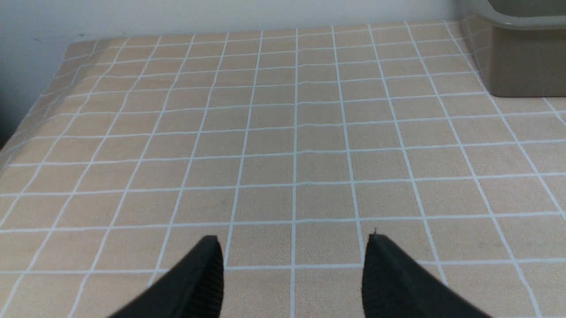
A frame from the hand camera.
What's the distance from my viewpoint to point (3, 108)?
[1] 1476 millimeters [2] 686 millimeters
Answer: 2
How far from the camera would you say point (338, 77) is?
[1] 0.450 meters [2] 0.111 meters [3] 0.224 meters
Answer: 1
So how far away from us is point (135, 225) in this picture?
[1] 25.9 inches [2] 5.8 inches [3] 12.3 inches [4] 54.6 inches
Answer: 3
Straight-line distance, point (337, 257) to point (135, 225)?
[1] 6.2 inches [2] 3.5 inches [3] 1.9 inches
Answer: 1
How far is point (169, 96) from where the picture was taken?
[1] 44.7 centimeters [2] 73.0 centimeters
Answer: 1
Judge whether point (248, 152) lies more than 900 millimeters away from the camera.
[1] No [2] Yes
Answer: 1
